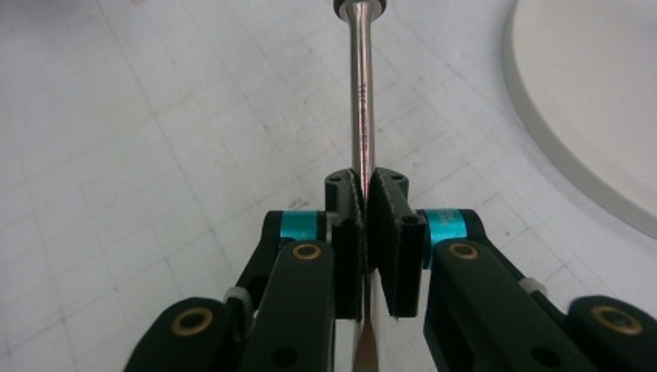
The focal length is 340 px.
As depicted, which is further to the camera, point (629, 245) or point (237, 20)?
point (237, 20)

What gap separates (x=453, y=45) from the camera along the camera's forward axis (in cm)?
19.2

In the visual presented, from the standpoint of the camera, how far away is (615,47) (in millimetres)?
169

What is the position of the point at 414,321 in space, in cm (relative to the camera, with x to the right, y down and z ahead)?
(3.4, 5.3, 13.1)

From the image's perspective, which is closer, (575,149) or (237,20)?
(575,149)

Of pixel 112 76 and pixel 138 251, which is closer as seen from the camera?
pixel 138 251

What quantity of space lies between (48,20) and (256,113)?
0.17 m

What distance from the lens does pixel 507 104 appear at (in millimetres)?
173

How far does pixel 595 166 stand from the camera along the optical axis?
14.5 cm

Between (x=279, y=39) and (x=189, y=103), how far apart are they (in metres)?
0.07

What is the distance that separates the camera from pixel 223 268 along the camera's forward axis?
149 mm

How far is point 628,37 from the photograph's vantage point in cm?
17.1

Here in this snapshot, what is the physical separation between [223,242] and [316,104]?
85mm

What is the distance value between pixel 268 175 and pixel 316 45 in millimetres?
87

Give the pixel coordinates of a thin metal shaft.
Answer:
(360, 76)

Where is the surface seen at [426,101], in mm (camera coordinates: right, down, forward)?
(52, -44, 177)

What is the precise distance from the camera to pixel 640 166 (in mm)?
143

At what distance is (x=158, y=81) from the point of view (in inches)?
7.70
